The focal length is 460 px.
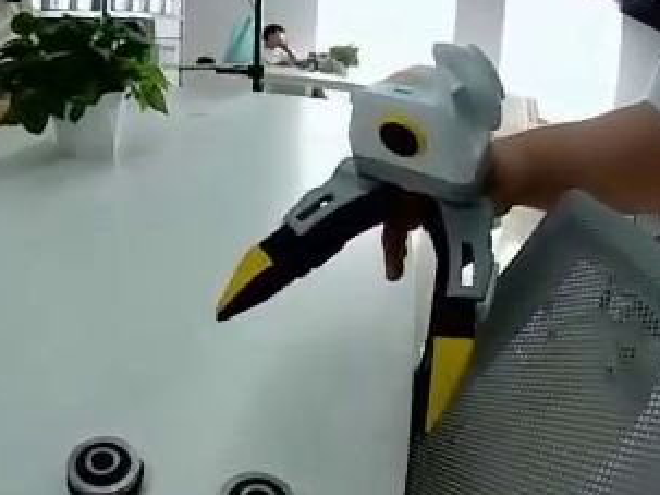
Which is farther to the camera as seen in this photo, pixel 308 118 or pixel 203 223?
pixel 308 118

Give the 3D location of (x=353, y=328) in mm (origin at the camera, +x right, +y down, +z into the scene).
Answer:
(21, 68, 394)

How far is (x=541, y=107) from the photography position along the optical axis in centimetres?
486.0

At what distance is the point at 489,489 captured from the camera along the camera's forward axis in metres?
0.23

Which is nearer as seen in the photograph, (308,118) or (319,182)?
(319,182)

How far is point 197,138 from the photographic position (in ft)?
3.16

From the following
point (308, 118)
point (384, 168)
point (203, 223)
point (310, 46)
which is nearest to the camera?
point (384, 168)

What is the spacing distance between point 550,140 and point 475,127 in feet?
0.41

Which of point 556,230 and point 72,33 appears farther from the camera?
point 72,33

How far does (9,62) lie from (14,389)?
668mm

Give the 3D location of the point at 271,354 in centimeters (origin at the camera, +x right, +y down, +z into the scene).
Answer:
(-4.4, 8.1, 34.4)

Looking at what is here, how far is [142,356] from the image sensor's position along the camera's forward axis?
31.7 centimetres

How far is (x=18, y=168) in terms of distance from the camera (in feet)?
2.33

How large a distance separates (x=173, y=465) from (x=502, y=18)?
5.69 m

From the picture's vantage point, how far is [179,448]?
0.25 meters

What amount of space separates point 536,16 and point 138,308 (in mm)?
5675

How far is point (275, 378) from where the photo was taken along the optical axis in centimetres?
32.1

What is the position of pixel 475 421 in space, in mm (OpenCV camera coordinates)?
(103, 111, 285)

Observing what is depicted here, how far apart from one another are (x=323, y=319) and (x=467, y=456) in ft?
0.58

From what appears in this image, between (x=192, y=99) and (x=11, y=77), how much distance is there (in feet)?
2.91

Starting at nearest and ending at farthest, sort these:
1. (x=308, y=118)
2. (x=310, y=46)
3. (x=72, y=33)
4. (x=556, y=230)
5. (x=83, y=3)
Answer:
(x=556, y=230) → (x=72, y=33) → (x=308, y=118) → (x=83, y=3) → (x=310, y=46)

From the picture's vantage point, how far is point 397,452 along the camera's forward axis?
10.89 inches

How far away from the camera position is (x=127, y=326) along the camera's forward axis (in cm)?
34.7
